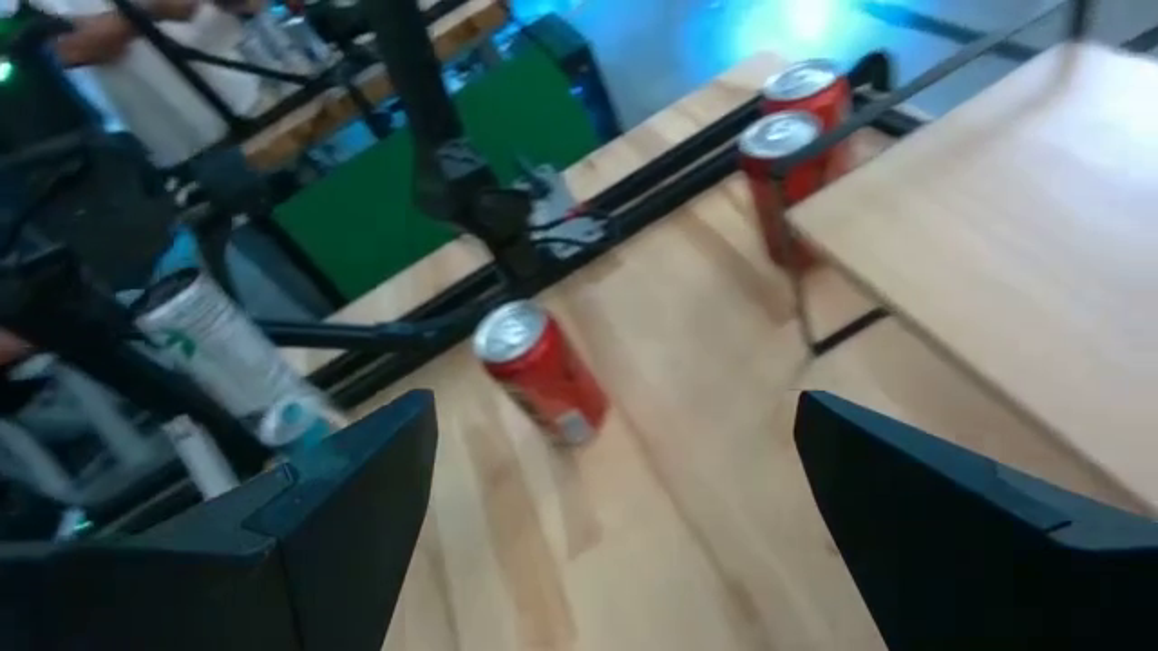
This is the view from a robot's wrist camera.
is the lid at x=512, y=326 over 10 cm wide
True or false?
Answer:
False.
How distant is the silver can at x=190, y=319 from the lid at x=512, y=326?
Answer:
Around 22.6 cm.
Report the depth value at the lid at x=512, y=326.
Answer:
Around 42.8 cm.
Camera distance of the red can at x=809, y=89?
Answer:
Around 45.8 cm.
What's the real length of the silver can at x=190, y=319, longest dimension?
Answer:
Around 12.1 cm.
